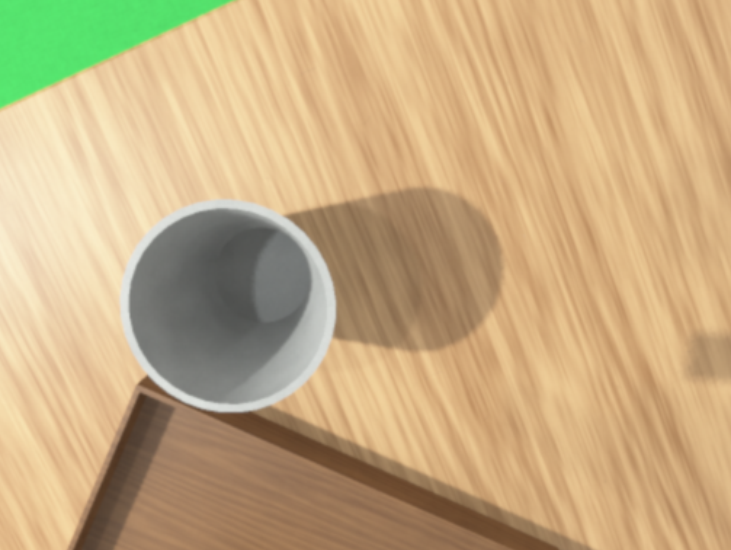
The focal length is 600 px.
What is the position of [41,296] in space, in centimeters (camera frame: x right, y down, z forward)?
(-16.6, 1.1, 30.0)

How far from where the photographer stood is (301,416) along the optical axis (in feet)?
1.026

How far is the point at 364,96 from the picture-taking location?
0.293m

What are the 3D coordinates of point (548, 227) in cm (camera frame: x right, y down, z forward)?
(9.1, -2.3, 30.4)

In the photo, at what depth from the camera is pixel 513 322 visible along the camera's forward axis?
309mm

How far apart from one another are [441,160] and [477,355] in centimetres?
10.0

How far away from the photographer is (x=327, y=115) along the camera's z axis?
0.293 meters

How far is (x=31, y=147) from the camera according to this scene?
0.954ft

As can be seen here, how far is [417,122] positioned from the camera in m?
0.295

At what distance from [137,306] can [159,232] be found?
0.030 meters

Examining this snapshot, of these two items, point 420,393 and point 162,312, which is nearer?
point 162,312

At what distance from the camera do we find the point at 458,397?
0.314 meters

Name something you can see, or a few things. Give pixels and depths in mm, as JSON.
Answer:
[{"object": "cup", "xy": [227, 306], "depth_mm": 300}]

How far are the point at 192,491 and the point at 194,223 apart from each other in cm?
16.4

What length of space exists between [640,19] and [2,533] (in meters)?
0.420

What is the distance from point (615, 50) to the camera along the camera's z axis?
0.293m
